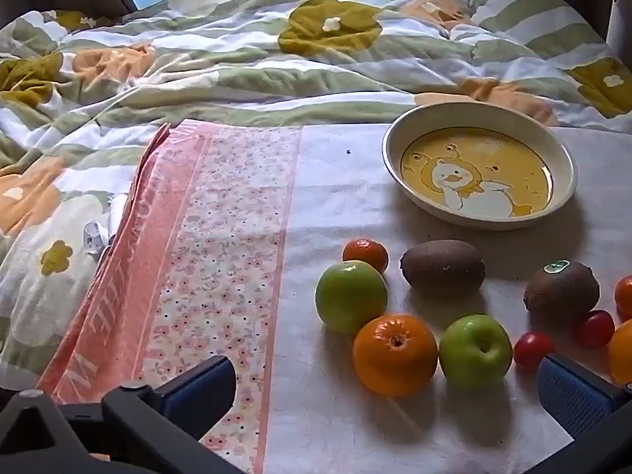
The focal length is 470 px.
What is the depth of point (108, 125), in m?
0.89
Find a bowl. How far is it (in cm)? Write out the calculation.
Pixel: (419, 121)
Edge pixels: (382, 146), (575, 185)
Size in the image = √((575 - 382)² + (185 - 146)²) = 197 px
True size ≈ 19.9 cm
Depth = focal length × true size / size in the image = 470 × 19.9 / 197 = 47.5 cm
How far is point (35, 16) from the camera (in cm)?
101.7
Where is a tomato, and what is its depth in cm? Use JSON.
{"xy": [594, 331], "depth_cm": 34.3}
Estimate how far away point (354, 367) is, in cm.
34.4
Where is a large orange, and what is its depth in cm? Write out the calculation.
Pixel: (394, 354)
Edge pixels: (352, 355), (437, 355)
Size in the image = 437 - 352 = 85 px
True size ≈ 5.8 cm
Depth = focal length × true size / size in the image = 470 × 5.8 / 85 = 32.1 cm
